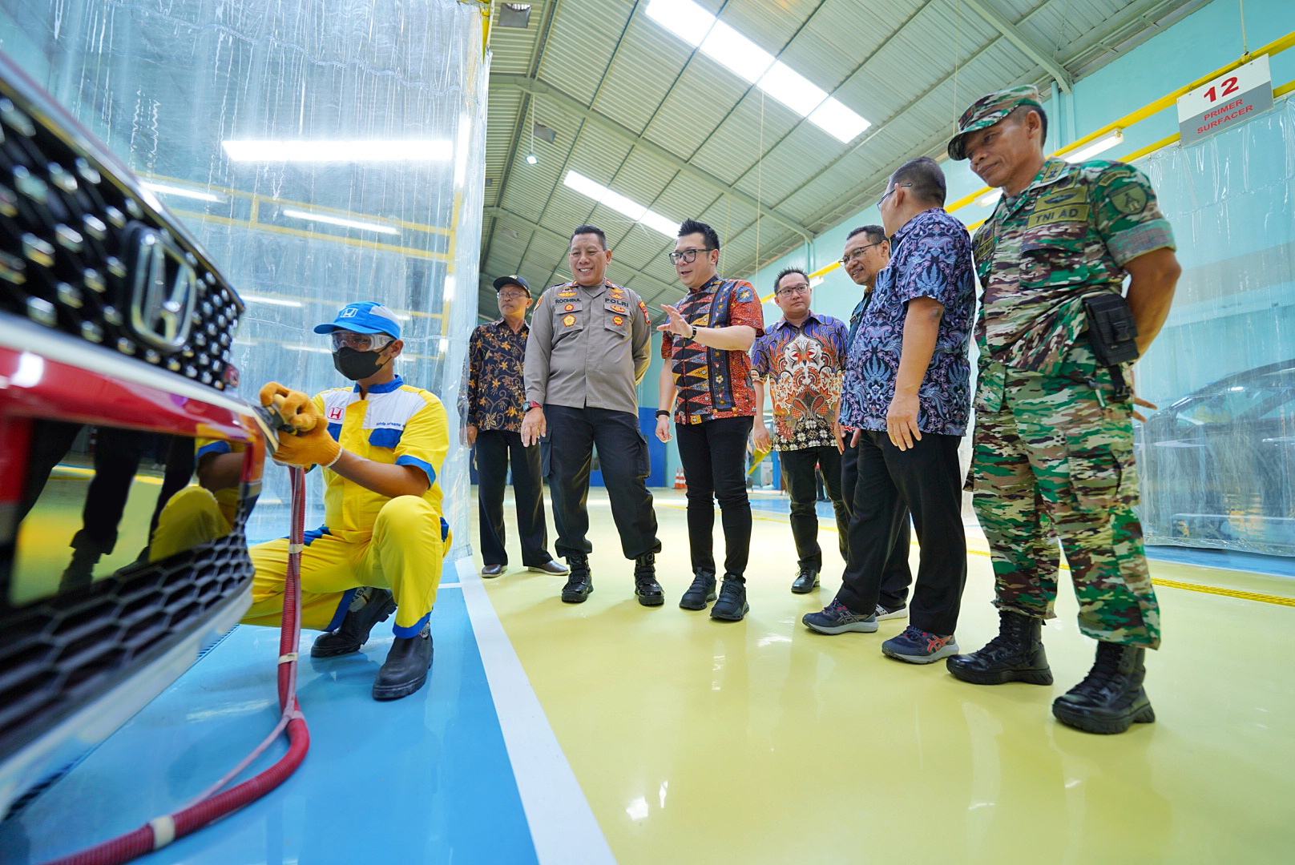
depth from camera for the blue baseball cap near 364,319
1.78 m

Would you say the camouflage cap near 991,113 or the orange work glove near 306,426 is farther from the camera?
the camouflage cap

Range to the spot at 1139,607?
1.51 m

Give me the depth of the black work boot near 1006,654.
1.77 m

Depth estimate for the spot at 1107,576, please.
1.53 m

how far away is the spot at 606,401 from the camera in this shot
2.60 m

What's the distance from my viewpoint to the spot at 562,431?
2.61 m

